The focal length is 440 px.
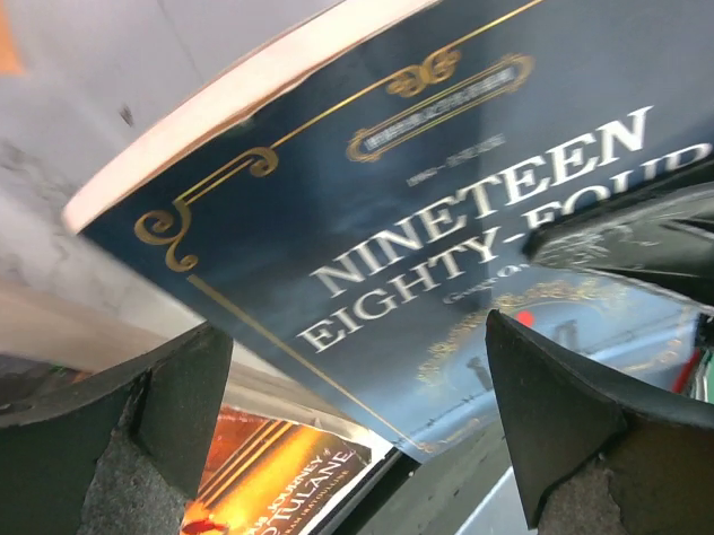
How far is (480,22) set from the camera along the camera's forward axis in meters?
0.081

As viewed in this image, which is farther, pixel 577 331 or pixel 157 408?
pixel 577 331

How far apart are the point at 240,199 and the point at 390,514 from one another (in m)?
0.285

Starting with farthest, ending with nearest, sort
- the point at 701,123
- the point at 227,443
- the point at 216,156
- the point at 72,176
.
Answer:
the point at 227,443 > the point at 72,176 > the point at 701,123 > the point at 216,156

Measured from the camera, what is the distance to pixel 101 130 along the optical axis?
0.442 ft

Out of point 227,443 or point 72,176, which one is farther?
point 227,443

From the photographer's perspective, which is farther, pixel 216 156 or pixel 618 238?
pixel 618 238

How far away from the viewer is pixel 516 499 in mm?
441

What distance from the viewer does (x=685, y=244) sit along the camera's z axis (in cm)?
13.2

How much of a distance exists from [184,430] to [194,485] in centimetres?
1.9

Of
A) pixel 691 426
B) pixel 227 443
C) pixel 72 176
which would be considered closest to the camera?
pixel 691 426

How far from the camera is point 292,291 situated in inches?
4.54

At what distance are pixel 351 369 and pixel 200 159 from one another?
0.291 feet

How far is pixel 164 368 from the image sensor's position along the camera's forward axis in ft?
0.325

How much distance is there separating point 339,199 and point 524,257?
0.066 metres

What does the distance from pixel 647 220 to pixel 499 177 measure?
49mm

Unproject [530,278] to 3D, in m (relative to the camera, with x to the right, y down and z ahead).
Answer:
(0.056, 0.004, 0.143)

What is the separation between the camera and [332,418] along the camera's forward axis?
0.197 meters

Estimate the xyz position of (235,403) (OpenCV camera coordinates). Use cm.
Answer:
(-4.4, 5.0, 16.1)

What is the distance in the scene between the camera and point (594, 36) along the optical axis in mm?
89

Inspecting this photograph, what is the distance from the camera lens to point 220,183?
0.089 meters

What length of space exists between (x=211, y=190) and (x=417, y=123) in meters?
0.045

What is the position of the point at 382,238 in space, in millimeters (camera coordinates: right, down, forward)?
(7, -7, 113)
